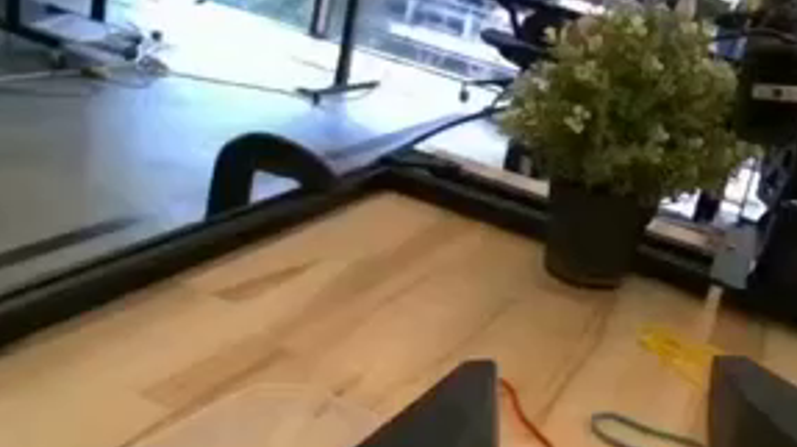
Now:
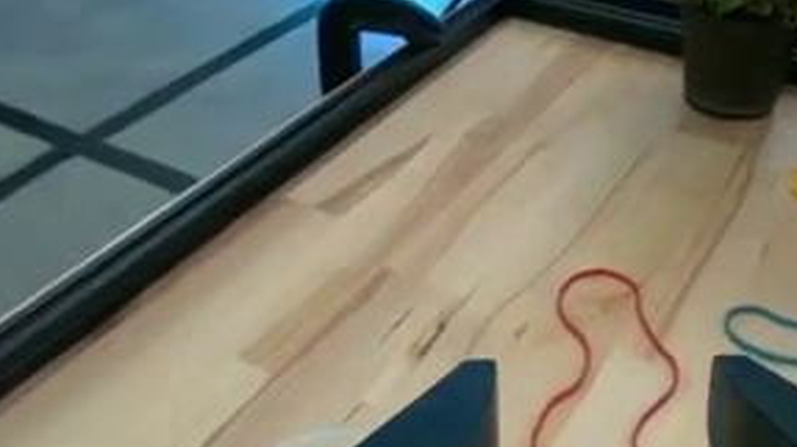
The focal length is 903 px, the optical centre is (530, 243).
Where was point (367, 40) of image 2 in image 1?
[260, 178]
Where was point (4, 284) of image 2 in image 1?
out of view
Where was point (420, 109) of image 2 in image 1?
[310, 239]
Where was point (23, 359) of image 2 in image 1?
out of view
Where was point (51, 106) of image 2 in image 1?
out of view
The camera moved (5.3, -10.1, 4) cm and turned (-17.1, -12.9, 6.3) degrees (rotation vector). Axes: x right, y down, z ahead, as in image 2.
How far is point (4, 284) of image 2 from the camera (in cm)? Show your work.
Same point in image 1: out of view, so can't triangulate
Estimated depth ≈ 179.2 cm
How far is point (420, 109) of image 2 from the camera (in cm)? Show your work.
Same point in image 1: (310, 239)
Lens distortion: small
Corrected for the turn = (310, 239) rotated by (17.1, 12.9, -6.3) degrees = (499, -22)
Disparity in y = -22 - 109 = -131 px
Pixels from centre = -22 - 243 = -265 px
Depth = (focal length · move down - pixels from centre · move ahead) / disparity = (903 · (-10.1) - (-265) · 4) / (-131) = (-9120.3 - (-1060)) / (-131) = -8060.3 / (-131) = 61.5 cm
